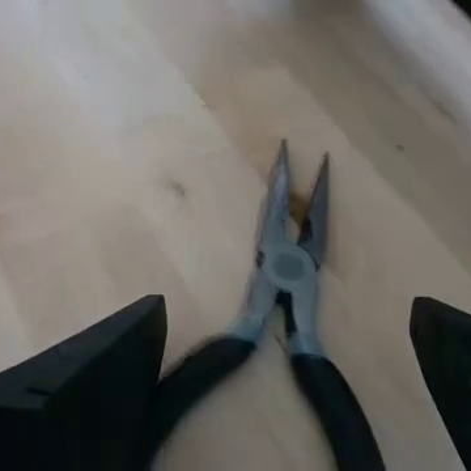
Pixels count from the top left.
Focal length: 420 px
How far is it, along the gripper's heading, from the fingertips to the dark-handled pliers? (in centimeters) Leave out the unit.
1.3

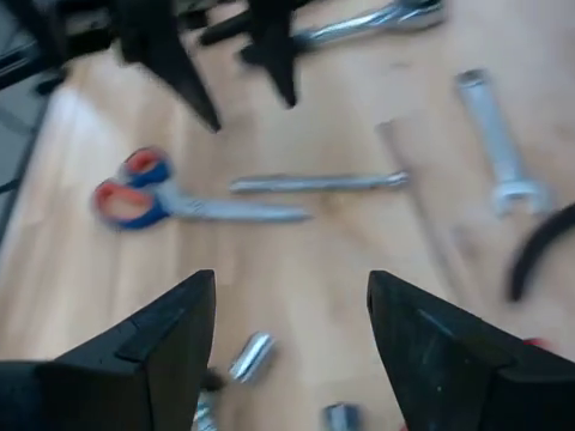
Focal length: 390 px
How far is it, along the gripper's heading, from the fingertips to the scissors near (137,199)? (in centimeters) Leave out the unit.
22.0

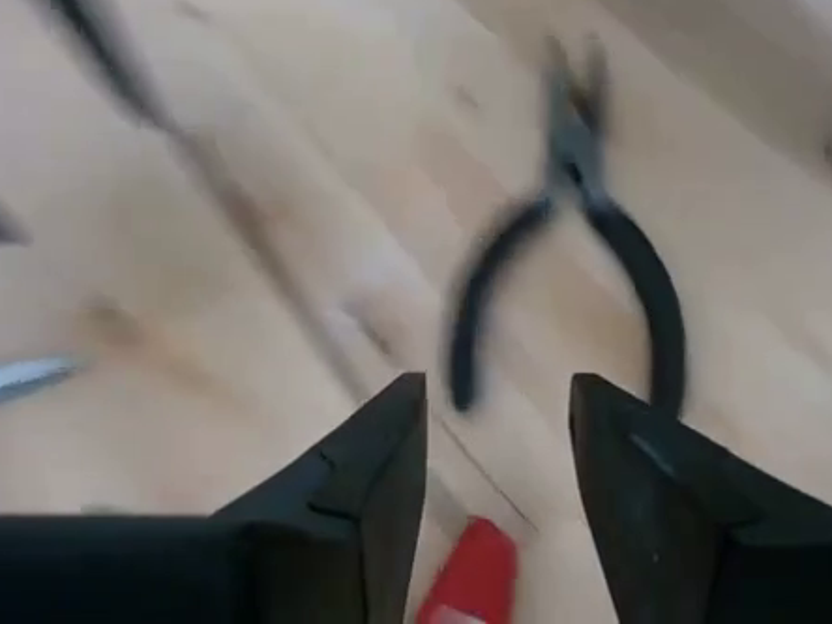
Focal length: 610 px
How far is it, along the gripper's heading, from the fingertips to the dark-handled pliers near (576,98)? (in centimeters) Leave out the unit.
14.7

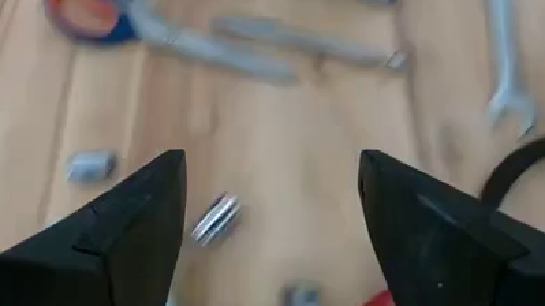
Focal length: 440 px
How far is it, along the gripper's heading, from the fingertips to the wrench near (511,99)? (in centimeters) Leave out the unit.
14.5

